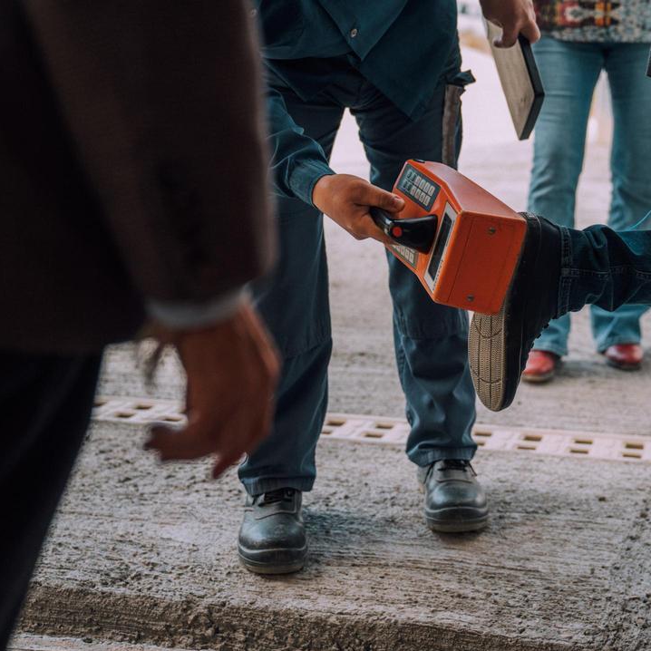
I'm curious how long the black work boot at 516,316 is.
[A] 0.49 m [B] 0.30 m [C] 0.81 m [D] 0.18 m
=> [B] 0.30 m
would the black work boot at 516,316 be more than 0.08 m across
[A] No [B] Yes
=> [B] Yes
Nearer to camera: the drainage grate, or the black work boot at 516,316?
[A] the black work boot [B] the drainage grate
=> [A] the black work boot
